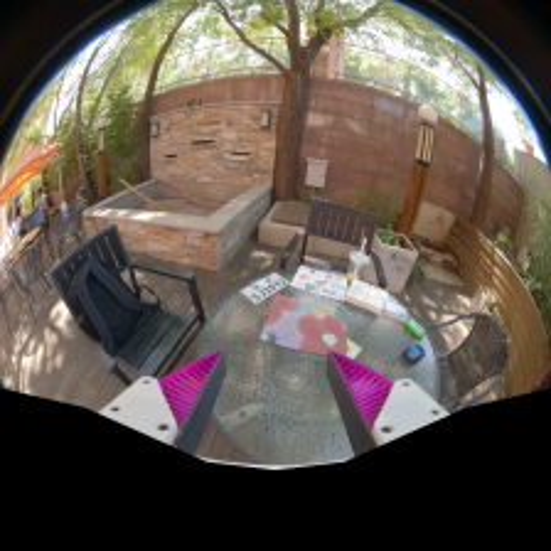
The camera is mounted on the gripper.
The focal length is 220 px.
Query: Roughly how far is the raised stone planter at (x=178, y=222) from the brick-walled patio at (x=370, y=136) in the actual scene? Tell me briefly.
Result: Best guess: 302 centimetres.
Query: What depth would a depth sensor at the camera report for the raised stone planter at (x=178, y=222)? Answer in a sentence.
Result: The raised stone planter at (x=178, y=222) sits about 186 centimetres away.
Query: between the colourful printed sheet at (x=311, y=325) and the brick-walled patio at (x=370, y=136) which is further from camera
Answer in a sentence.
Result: I think the brick-walled patio.
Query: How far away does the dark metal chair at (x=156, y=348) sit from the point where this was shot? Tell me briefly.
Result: Roughly 85 centimetres.
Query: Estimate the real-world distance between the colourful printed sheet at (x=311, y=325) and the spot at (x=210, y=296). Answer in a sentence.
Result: It comes to 129 centimetres.
